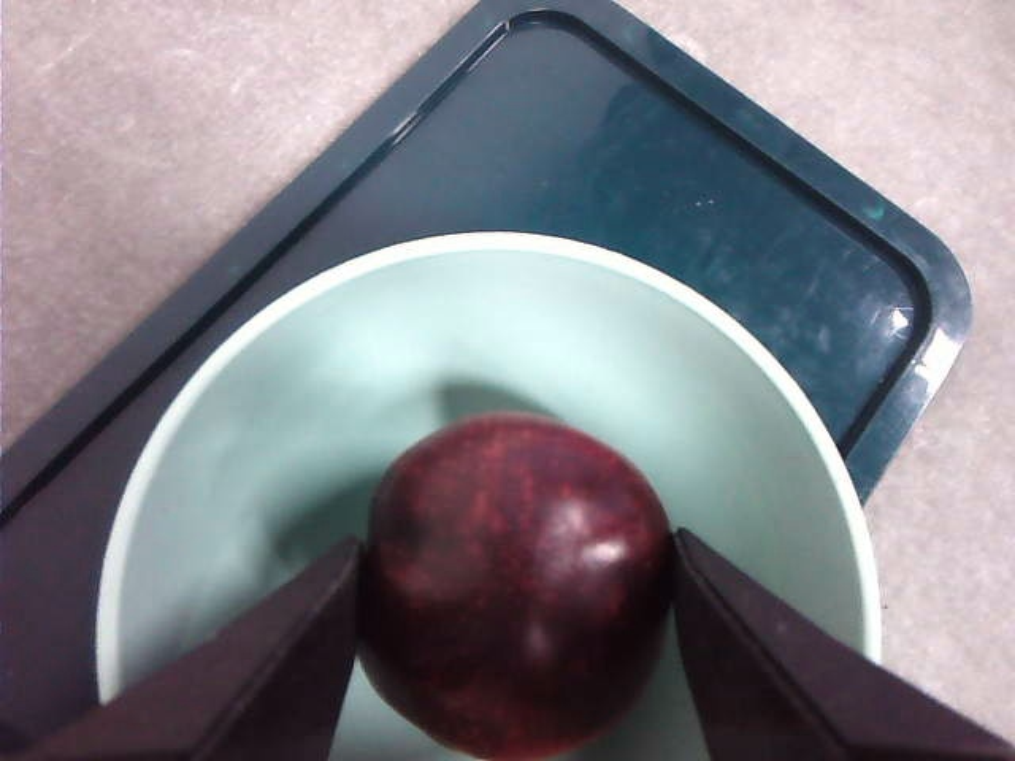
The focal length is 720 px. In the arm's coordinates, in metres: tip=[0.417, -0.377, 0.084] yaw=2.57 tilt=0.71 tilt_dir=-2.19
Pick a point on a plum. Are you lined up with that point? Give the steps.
Plum: at (516, 579)
Where the gripper would land if it went straight down: (525, 554)
Offset right in the image ≈ -0.003 m
Offset up in the image ≈ -0.005 m
Image right, in the arm's axes = (cos(yaw), sin(yaw)) = (cos(2.57), sin(2.57)) = (-0.841, 0.541)
Image up, in the arm's axes = (-sin(yaw), cos(yaw)) = (-0.541, -0.841)
Move = offset right × image right + offset up × image up = -0.003 × (-0.841, 0.541) + (-0.005) × (-0.541, -0.841) = (0.005, 0.003) m
New position = tip + move = (0.417, -0.377) + (0.005, 0.003) = (0.422, -0.374) m
Length of the move = √(0.005² + 0.003²) = 0.006 m
Lined up (within 0.02 m)? 0.006 < 0.02, so yes
